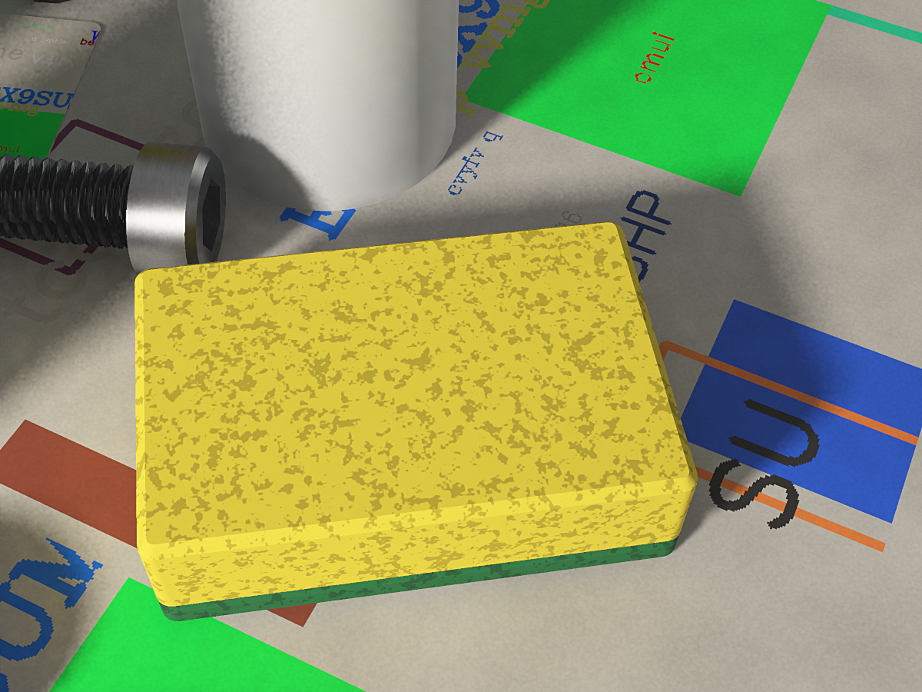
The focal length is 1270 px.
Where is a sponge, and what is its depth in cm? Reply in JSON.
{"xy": [400, 420], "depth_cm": 24.5}
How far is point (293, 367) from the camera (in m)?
0.252
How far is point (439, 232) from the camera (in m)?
0.313
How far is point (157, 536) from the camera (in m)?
0.229
